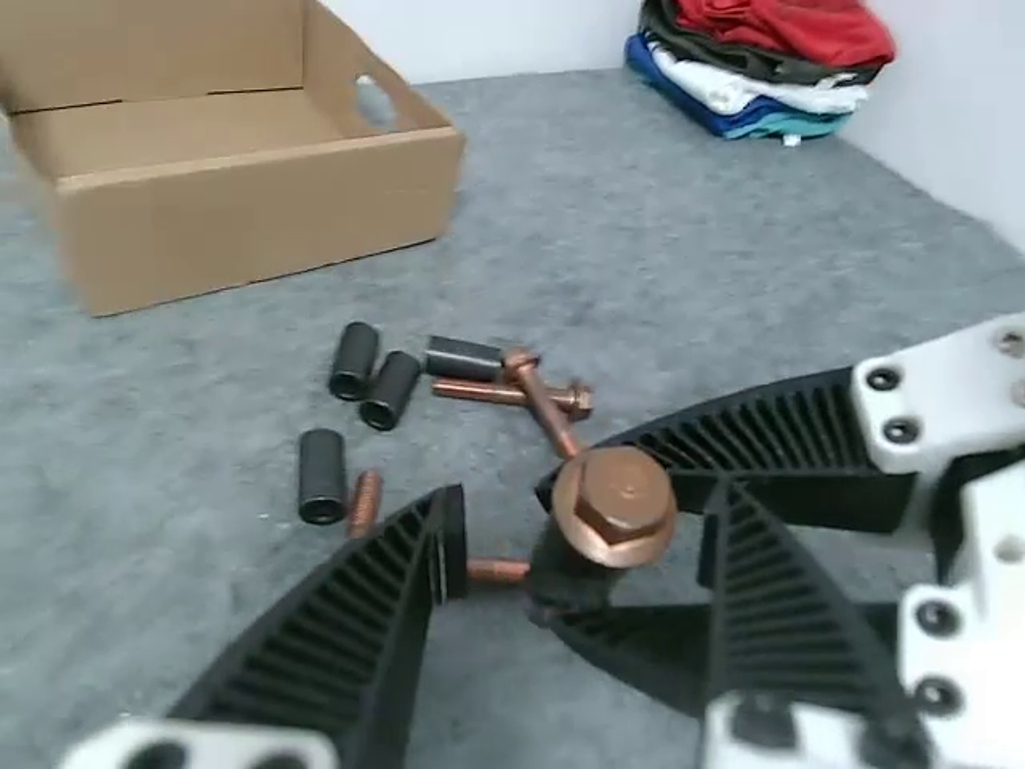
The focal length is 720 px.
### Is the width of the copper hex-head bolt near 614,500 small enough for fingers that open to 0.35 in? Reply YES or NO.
NO.

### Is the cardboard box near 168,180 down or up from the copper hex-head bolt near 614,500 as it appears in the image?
Up.

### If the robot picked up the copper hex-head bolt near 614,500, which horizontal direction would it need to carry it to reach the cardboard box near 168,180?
Left.

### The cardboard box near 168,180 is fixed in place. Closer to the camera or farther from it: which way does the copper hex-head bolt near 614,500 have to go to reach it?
Farther.

